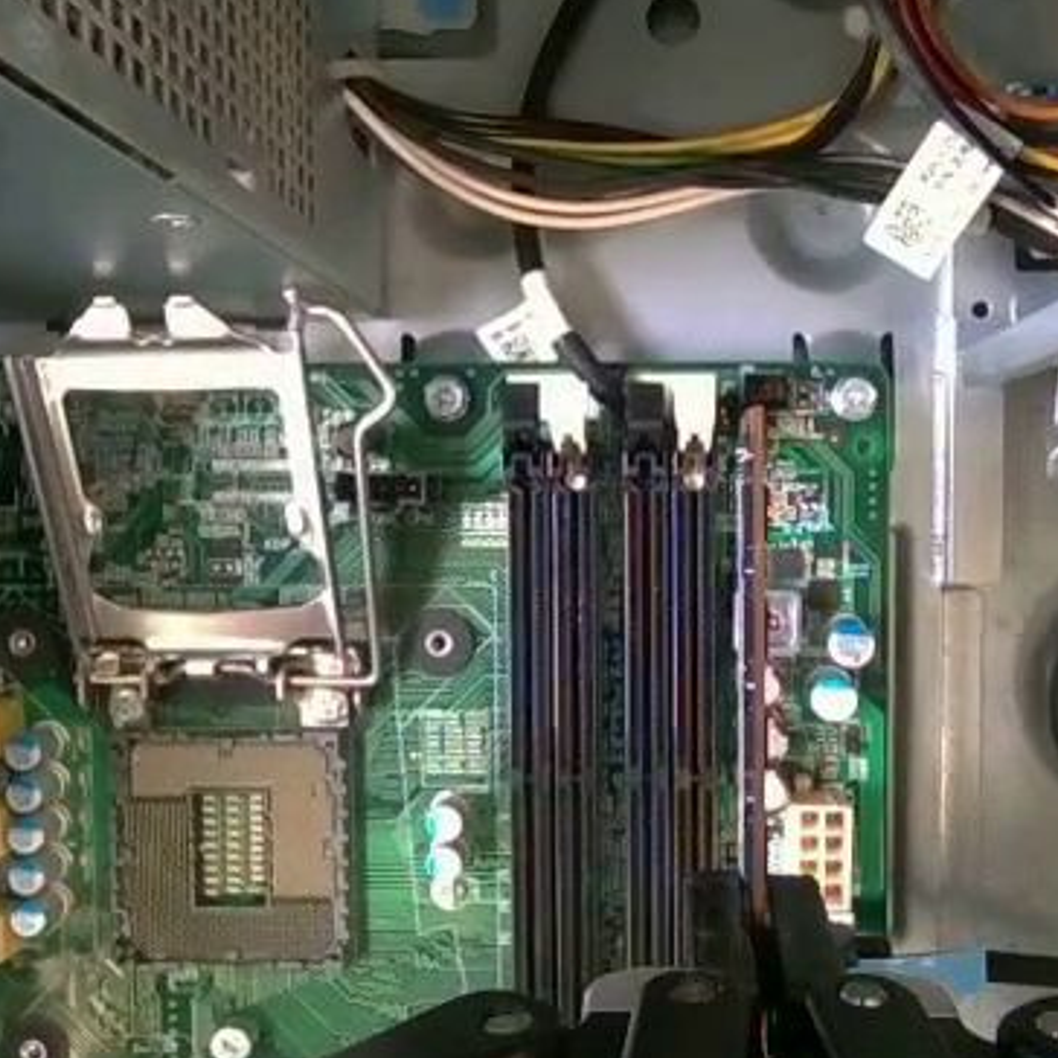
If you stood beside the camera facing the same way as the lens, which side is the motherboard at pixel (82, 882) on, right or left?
Left

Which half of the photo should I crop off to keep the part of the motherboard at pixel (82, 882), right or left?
Right

